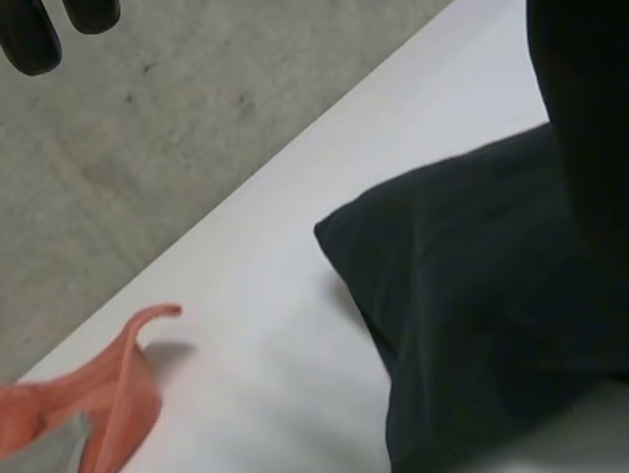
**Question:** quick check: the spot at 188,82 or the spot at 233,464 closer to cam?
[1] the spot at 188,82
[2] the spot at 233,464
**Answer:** [2] the spot at 233,464

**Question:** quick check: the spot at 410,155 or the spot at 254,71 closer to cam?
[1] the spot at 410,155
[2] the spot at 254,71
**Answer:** [1] the spot at 410,155

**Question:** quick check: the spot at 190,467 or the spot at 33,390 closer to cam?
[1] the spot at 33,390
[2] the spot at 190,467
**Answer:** [2] the spot at 190,467

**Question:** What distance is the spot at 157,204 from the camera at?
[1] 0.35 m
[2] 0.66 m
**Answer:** [2] 0.66 m

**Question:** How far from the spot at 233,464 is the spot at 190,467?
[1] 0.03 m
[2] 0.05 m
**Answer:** [1] 0.03 m

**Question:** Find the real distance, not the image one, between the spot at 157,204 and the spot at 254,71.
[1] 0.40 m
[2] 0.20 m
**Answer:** [2] 0.20 m

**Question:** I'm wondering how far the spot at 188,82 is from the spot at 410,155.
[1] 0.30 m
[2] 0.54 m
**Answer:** [1] 0.30 m

